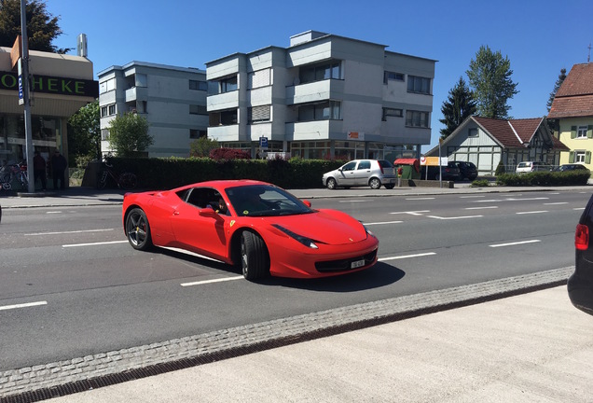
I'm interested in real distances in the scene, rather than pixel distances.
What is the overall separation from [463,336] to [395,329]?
602mm

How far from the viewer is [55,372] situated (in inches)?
135

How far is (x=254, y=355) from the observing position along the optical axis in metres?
3.78

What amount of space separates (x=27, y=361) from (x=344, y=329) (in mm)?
2658

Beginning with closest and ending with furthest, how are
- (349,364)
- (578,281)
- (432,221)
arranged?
(349,364) < (578,281) < (432,221)

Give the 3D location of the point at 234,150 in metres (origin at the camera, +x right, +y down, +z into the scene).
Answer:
(-4.49, -3.68, 33.78)

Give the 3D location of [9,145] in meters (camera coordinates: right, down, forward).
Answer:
(-12.41, -2.44, 20.19)

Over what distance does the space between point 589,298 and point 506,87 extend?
8073cm

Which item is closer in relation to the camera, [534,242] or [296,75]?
[534,242]

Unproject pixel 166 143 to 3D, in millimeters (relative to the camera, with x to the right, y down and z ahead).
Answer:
(-14498, -6496, 51969)

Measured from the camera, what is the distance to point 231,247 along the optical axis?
6.25 metres

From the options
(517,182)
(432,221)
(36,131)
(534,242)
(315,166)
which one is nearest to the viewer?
(534,242)

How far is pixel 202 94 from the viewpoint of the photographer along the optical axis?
54.3 metres

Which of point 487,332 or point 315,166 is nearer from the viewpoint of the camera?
point 487,332

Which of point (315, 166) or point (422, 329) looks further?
point (315, 166)

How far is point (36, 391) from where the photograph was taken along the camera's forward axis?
315 cm

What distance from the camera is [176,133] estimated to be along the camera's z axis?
52.7 meters

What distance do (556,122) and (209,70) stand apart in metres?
47.2

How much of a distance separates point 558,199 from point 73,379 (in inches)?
902

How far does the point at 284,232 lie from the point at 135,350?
7.94 feet

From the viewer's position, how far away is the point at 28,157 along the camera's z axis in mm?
16984

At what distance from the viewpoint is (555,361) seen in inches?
146

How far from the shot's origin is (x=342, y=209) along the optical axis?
49.8 ft
